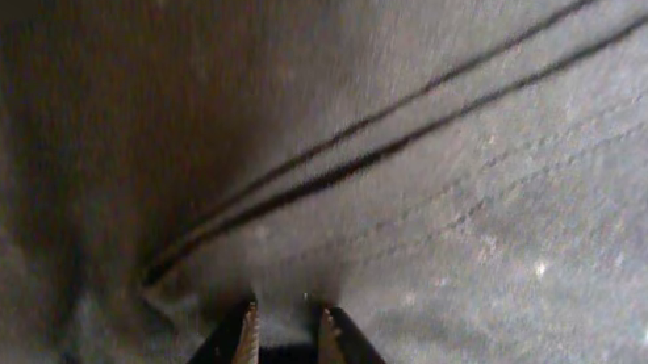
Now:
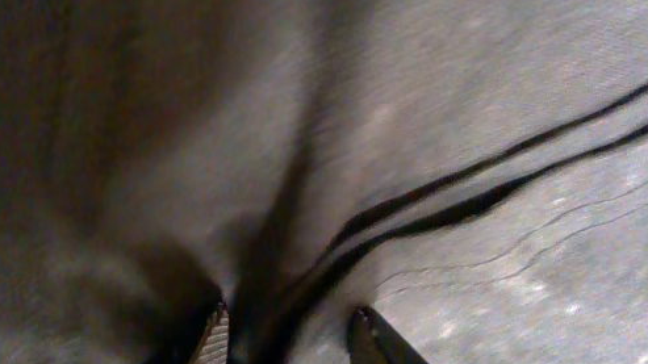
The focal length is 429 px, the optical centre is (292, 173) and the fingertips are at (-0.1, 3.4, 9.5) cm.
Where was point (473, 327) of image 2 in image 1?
[437, 297]
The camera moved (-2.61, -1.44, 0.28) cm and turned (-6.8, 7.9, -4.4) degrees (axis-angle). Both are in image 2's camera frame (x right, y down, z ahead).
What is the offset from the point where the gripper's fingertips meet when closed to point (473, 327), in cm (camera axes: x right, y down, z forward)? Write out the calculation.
Same point in image 1: (437, 297)
Lens distortion: small
Corrected for the turn = (437, 297) rotated by (6.8, -7.9, 4.4) degrees = (363, 248)
Shift in x = 363 - 473 = -110 px
Pixels from centre = 363 - 292 = 71 px
Depth = (focal length * move right - pixels from centre * move ahead) / shift = (429 * (-2.61) - 71 * 0.28) / (-110) = (-1119.69 - 19.88) / (-110) = -1139.57 / (-110) = 10.4 cm
Right of the camera = (x - centre x) * depth / focal length = (473 - 292) * 10.4 / 429 = 4.4 cm
Down from the camera = (y - centre y) * depth / focal length = (327 - 173) * 10.4 / 429 = 3.7 cm
Offset = (right, down, depth) - fingertips = (4.4, 3.7, 10.4) - (-0.1, 3.4, 9.5) = (4.5, 0.3, 0.9) cm
Would closing now pinch that exact spot? maybe
